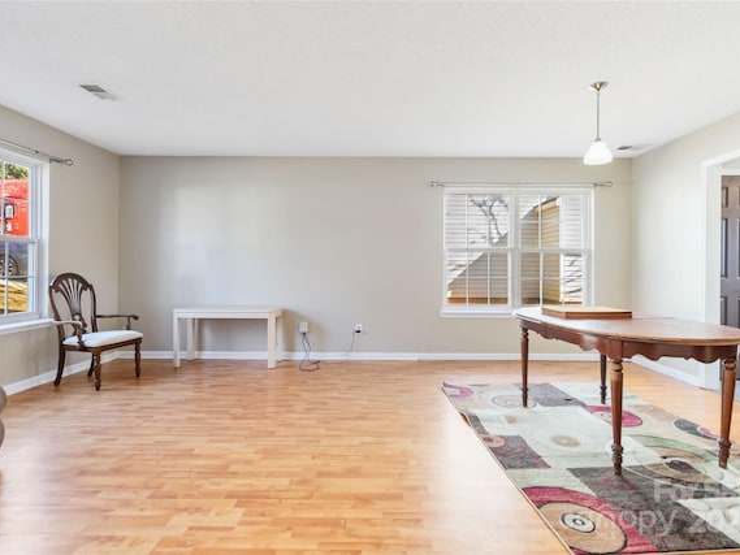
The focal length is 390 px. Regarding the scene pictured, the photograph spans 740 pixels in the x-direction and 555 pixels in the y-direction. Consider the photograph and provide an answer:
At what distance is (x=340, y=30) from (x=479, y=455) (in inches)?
99.1

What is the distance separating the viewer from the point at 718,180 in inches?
141

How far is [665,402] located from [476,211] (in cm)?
265

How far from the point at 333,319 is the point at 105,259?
8.82 ft

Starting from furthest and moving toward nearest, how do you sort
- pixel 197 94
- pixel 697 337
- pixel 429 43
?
pixel 197 94 > pixel 429 43 > pixel 697 337

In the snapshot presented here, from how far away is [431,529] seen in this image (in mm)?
1603

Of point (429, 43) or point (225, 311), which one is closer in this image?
point (429, 43)

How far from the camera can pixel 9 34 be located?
7.24 feet

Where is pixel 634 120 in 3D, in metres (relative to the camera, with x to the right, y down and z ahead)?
(2.30, -1.37, 3.39)

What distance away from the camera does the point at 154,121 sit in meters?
3.52

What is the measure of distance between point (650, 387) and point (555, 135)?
8.34ft

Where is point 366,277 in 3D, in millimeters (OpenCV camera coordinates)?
(-46, 0, 4653)

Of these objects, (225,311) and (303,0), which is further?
(225,311)

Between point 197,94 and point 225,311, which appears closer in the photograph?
point 197,94

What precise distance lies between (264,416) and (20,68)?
9.42 feet

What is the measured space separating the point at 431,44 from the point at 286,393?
2.85 meters

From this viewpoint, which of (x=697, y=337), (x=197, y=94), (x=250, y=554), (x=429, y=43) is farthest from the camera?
(x=197, y=94)

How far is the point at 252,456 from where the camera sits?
2.24 meters

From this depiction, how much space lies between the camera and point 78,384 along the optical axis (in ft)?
12.0

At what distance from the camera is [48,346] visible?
3.74 m

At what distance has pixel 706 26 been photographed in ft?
6.78

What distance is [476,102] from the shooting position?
9.98ft

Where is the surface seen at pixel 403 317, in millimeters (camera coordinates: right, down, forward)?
(404, 481, 4650)
